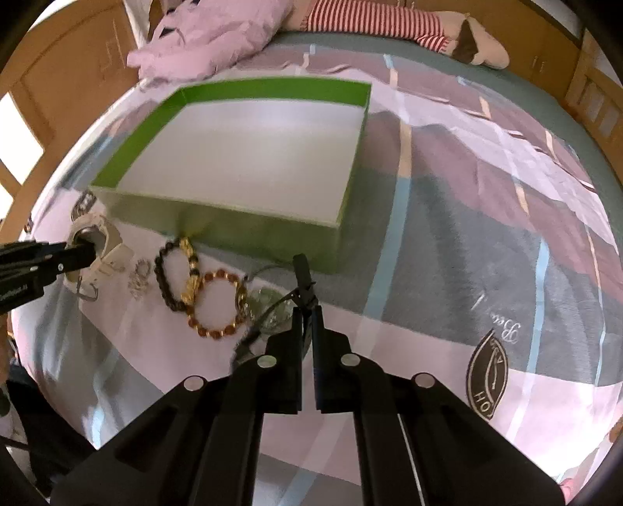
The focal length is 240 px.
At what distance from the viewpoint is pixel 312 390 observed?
0.151 metres

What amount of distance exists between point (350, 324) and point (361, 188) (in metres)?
0.133

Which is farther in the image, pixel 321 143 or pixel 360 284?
pixel 321 143

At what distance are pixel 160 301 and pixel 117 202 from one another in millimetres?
119

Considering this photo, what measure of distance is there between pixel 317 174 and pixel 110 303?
10.39 inches

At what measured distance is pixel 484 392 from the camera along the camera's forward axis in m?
0.122

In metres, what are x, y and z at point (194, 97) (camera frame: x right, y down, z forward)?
(-0.168, -0.233, 0.272)

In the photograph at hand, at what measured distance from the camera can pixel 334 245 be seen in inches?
5.81

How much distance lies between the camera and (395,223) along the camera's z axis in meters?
0.209

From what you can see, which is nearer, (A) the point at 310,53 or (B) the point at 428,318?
(B) the point at 428,318

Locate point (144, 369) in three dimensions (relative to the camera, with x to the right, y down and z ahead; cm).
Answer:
(-14.6, 10.3, 15.9)

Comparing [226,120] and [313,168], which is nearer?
[313,168]

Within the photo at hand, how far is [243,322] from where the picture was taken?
178mm

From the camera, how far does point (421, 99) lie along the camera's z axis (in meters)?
0.320

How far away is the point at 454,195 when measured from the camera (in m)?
0.201

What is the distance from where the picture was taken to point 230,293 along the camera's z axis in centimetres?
18.9

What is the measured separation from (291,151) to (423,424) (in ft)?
0.895
